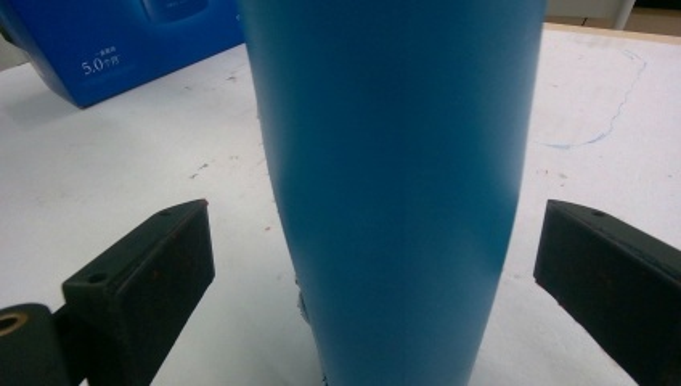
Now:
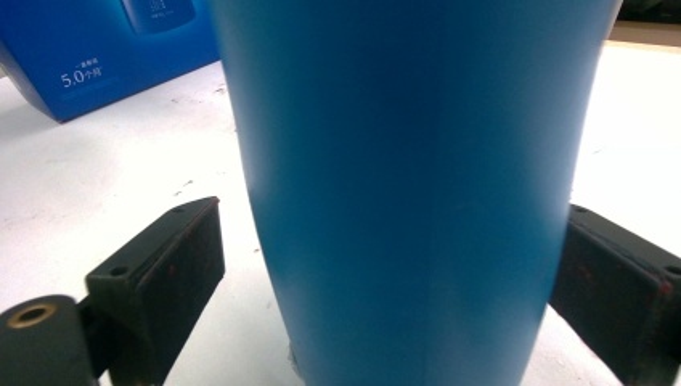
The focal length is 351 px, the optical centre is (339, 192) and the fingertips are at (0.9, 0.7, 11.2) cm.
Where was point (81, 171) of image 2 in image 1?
[102, 155]
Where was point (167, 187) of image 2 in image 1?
[184, 170]
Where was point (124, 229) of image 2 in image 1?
[145, 207]
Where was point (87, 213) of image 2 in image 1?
[111, 193]
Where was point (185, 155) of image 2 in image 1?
[199, 141]
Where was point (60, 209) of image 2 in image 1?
[86, 190]
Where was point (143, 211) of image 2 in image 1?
[162, 192]
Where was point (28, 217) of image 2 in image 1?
[57, 196]
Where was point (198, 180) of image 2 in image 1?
[212, 164]
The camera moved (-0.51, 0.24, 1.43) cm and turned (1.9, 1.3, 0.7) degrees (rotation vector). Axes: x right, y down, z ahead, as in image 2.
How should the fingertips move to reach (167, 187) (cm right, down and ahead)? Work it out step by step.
Same point in image 1: (184, 170)
Lens distortion: small
Corrected for the turn = (184, 170) rotated by (-1.9, -1.3, -0.7) degrees = (174, 183)
Shift in x = 174 - 167 = 7 px, too small to triangulate
Depth by eye ≈ 23.9 cm
Right of the camera = (x - centre x) * depth / focal length = (167 - 339) * 23.9 / 351 = -11.7 cm
Down from the camera = (y - centre y) * depth / focal length = (187 - 192) * 23.9 / 351 = -0.3 cm
Offset = (right, down, depth) - fingertips = (-11.7, -0.3, 23.9) - (0.9, 0.7, 11.2) = (-12.6, -1.0, 12.7) cm
Between the fingers? no
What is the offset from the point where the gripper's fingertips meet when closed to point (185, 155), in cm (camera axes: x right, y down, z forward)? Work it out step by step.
Same point in image 1: (199, 141)
Lens distortion: small
Corrected for the turn = (199, 141) rotated by (-1.9, -1.3, -0.7) degrees = (190, 154)
Shift in x = 190 - 185 = 5 px, too small to triangulate
Depth by eye ≈ 26.6 cm
Right of the camera ≈ -11.8 cm
Down from the camera ≈ -2.9 cm
Offset = (right, down, depth) - fingertips = (-11.8, -2.9, 26.6) - (0.9, 0.7, 11.2) = (-12.7, -3.6, 15.4) cm
Between the fingers? no
